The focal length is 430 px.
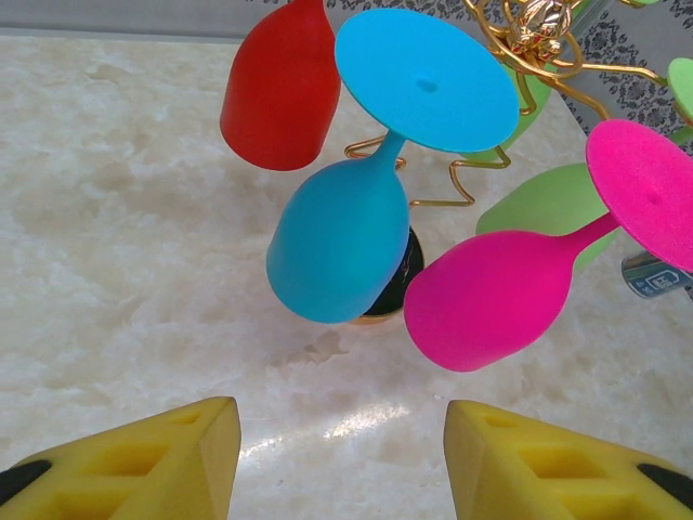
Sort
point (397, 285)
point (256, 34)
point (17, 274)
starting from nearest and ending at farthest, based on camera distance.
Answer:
point (256, 34)
point (17, 274)
point (397, 285)

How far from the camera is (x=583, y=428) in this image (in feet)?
1.58

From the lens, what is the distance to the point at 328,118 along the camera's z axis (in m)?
0.31

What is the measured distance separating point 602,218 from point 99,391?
37.7cm

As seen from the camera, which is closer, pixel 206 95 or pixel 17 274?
pixel 17 274

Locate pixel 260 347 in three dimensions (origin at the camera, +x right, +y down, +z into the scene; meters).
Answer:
(-0.075, 0.080, 0.407)

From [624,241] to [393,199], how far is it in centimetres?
59.9

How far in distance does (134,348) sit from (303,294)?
0.684 feet

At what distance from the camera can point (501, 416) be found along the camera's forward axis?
8.0 centimetres

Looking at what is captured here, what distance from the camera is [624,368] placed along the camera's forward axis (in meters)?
0.54

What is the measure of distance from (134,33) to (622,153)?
0.59 m

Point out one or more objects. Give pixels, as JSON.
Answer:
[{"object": "blue glass", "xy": [341, 238]}]

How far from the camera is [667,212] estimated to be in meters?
0.17

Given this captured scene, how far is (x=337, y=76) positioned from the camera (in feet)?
0.94

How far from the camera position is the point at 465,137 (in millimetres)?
149

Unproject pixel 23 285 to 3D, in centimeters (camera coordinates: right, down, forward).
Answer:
(-27.4, 1.9, 36.5)

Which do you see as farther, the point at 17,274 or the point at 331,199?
the point at 17,274

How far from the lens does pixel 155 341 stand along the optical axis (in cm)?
38.0
